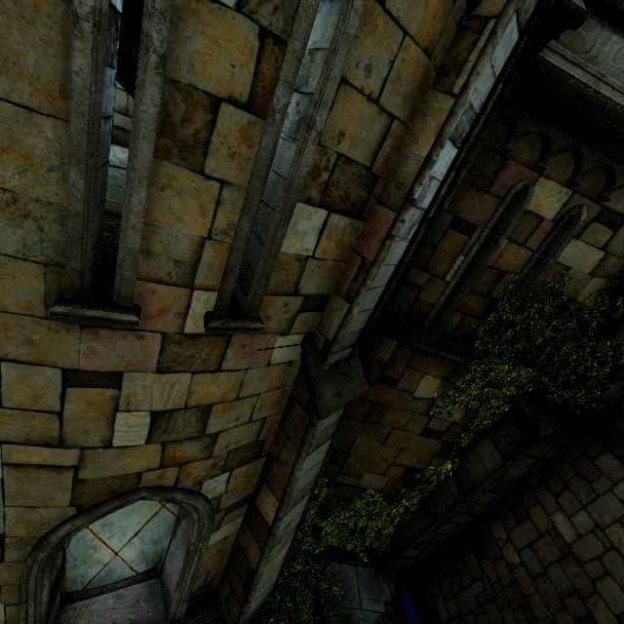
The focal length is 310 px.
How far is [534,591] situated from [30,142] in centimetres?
827

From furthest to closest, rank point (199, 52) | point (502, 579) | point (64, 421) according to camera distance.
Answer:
1. point (502, 579)
2. point (64, 421)
3. point (199, 52)

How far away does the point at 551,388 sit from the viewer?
17.7 ft

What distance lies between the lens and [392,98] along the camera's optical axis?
246 centimetres

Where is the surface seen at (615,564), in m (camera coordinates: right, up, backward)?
(4.25, -3.52, -4.36)

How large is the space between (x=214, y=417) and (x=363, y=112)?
10.5 ft

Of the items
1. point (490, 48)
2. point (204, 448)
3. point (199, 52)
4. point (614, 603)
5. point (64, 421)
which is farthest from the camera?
point (614, 603)

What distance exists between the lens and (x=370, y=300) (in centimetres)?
353

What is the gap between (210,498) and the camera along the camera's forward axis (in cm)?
414

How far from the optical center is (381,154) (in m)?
2.72

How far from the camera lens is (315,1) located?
1791mm

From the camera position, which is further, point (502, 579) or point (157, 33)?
point (502, 579)

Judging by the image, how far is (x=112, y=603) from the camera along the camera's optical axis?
5238 mm

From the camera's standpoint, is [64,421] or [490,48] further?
[64,421]

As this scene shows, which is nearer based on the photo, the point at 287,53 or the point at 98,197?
the point at 287,53

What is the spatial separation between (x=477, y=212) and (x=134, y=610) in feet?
27.7

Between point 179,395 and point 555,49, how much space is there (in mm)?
5461

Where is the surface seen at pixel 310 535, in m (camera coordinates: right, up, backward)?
(-0.03, -5.21, -7.27)

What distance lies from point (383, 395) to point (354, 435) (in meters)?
1.07

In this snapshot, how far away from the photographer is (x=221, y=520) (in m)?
4.64

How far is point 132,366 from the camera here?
2.65 m

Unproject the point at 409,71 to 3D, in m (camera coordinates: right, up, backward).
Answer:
(0.76, 1.86, -2.41)

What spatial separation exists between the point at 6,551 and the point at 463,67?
622 centimetres
